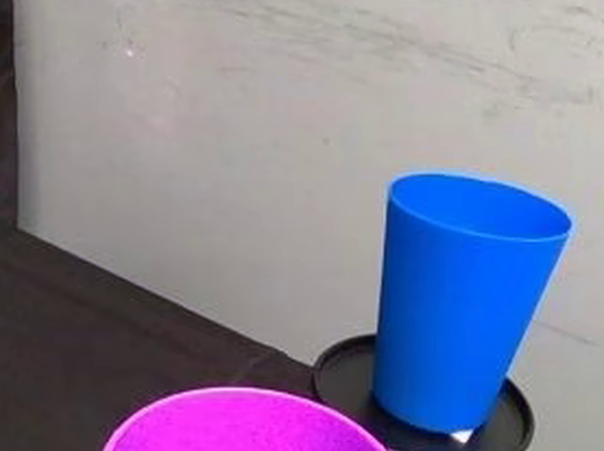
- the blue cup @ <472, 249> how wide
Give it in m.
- Approx. 0.052 meters.
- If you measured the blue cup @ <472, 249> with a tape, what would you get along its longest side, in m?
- Approx. 0.098 meters.
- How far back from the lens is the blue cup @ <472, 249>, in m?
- Approx. 0.275 meters.
